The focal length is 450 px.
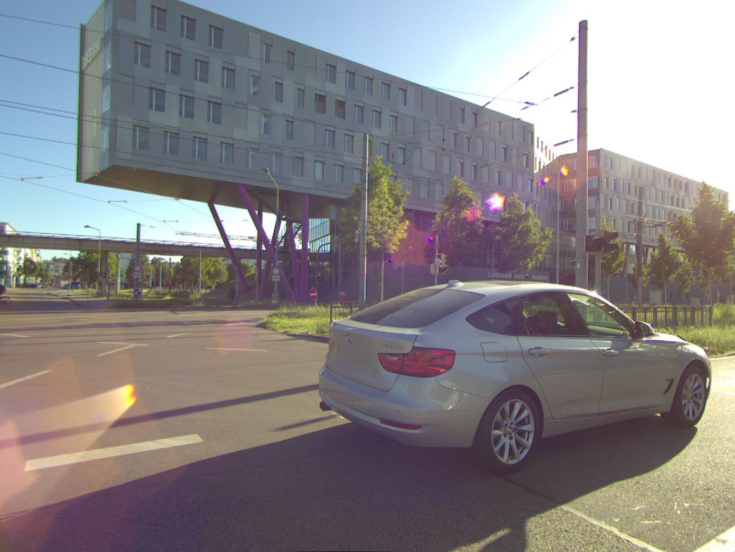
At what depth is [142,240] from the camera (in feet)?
198

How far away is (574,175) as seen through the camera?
13743 millimetres

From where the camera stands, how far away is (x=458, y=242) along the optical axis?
154 feet

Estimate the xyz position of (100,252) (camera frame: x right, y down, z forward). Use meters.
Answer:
(-40.52, -3.36, 66.77)

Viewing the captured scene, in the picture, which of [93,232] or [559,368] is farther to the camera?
[93,232]

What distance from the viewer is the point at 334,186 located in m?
53.1

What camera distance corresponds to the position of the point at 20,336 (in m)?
10.5

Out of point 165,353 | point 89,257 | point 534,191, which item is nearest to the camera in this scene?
point 165,353

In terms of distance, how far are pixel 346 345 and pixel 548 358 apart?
75.8 inches

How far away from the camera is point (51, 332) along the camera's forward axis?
1155 cm

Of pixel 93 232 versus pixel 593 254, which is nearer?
pixel 593 254

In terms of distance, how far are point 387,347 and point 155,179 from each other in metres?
49.7

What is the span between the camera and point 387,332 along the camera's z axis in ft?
10.7

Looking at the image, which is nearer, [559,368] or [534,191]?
[559,368]

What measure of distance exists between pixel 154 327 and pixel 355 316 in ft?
39.5

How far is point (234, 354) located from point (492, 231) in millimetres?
49334

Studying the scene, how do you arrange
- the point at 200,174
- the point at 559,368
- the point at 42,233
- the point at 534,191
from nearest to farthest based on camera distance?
the point at 559,368 → the point at 200,174 → the point at 42,233 → the point at 534,191

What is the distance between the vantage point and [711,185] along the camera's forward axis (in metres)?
24.1

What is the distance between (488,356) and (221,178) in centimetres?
4590

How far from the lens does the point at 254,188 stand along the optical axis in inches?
1961

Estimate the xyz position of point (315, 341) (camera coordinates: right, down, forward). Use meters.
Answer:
(-0.35, 0.41, 2.96)

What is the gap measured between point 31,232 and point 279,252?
32909 millimetres

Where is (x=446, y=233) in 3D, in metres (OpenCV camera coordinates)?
(8.31, -4.32, 48.39)
